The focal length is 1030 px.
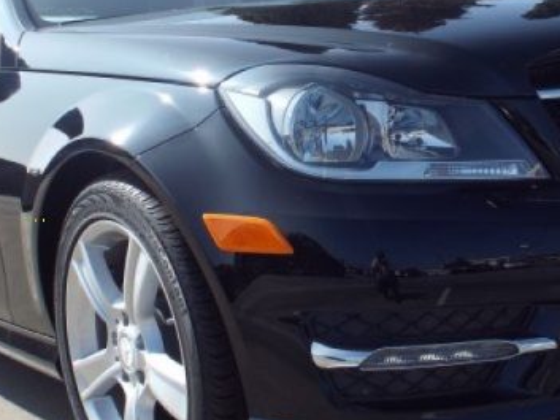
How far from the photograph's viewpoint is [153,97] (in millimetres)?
2266

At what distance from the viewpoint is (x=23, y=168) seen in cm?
270

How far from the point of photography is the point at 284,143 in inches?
78.3

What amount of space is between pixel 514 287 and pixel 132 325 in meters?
0.94

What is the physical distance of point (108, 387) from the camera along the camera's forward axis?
8.45 feet

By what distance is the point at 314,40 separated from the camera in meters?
2.24

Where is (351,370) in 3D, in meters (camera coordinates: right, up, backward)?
(0.13, -0.29, -1.91)

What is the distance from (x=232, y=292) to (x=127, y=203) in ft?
1.29

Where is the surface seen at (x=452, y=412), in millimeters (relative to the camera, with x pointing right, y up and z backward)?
(320, -374, -1910)

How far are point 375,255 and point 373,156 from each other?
21 cm

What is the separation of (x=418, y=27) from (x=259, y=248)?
69 cm

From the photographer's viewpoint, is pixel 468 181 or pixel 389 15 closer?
pixel 468 181

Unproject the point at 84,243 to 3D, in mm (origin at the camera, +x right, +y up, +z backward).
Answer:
(-465, -78, -2506)

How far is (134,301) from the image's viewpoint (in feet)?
7.77

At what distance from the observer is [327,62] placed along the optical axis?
6.84 ft

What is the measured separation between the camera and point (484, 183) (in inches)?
76.2

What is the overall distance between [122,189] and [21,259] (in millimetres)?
622

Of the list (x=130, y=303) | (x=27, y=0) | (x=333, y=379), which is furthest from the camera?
(x=27, y=0)

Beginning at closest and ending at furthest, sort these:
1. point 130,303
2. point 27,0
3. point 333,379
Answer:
point 333,379
point 130,303
point 27,0

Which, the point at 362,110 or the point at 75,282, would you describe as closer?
the point at 362,110

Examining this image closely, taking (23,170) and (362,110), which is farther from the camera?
(23,170)

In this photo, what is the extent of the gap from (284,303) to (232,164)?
297mm

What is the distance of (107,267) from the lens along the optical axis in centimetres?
252
